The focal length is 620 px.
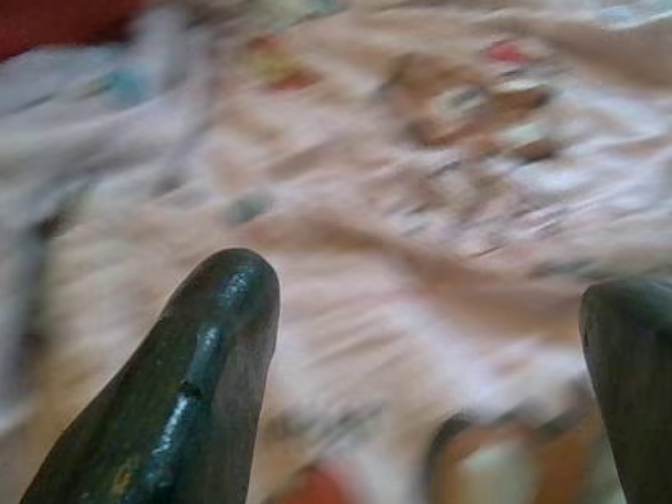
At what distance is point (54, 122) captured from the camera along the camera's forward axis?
1.502 feet

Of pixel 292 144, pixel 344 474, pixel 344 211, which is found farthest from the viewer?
pixel 292 144

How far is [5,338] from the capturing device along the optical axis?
0.372 m

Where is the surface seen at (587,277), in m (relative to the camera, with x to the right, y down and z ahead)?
(0.174, 0.018, 0.420)

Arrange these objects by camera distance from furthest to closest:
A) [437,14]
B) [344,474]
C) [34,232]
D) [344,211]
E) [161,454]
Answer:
[437,14] → [344,211] → [34,232] → [344,474] → [161,454]

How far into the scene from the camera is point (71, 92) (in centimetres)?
49.0

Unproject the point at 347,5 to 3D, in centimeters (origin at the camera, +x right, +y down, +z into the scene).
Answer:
(1.6, -32.7, 83.2)

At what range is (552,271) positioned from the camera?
16.56 inches

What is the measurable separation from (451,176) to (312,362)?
25.3cm

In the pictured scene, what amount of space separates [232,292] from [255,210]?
0.386 meters

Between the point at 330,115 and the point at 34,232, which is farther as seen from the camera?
the point at 330,115

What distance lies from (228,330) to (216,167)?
0.471 metres

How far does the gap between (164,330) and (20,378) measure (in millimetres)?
332

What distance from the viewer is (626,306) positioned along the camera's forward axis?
86mm

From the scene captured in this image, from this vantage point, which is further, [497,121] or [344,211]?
[497,121]

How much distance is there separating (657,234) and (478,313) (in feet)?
0.504

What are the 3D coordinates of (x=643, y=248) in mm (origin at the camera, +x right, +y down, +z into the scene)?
(222, -3, 432)

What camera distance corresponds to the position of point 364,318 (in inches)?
15.35

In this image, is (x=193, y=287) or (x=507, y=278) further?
(x=507, y=278)

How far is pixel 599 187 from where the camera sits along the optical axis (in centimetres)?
51.0

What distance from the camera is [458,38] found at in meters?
0.754

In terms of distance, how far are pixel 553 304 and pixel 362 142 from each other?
0.804 feet

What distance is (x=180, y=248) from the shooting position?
428 mm
